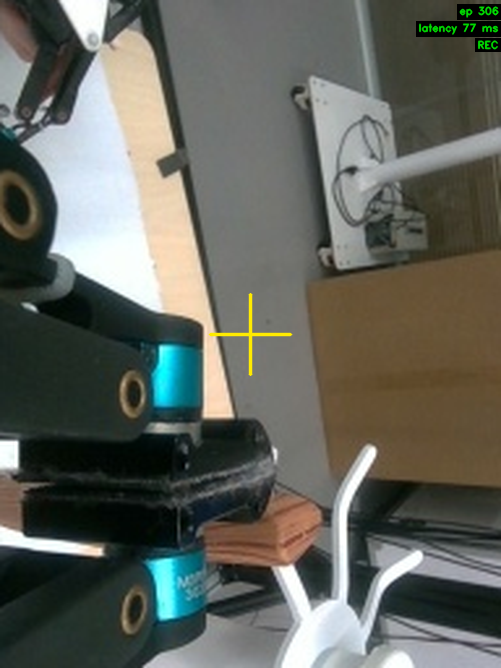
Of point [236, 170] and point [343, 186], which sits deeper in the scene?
point [343, 186]
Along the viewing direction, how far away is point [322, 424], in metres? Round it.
2.1
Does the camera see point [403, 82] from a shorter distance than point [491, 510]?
No
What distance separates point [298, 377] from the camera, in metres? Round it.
2.0
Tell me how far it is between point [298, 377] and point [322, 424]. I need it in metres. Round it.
0.2
